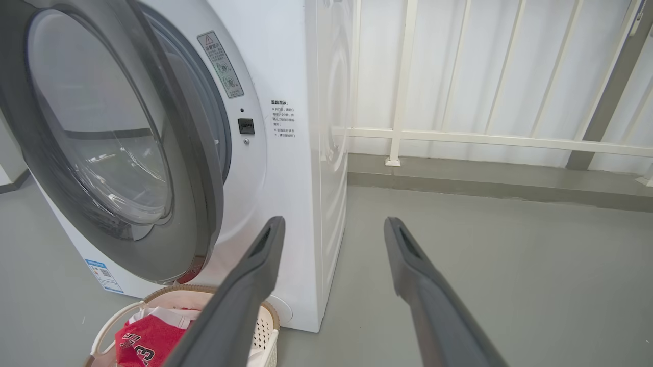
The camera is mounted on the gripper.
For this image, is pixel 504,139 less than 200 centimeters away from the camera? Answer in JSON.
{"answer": true}
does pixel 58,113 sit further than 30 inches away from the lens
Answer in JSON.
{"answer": false}
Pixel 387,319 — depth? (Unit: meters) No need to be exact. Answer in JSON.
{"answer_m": 0.56}
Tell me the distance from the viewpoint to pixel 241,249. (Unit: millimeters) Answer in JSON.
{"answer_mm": 437}
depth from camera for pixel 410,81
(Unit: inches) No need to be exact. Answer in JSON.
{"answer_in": 42}
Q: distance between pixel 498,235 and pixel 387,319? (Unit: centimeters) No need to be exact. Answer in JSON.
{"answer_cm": 53}
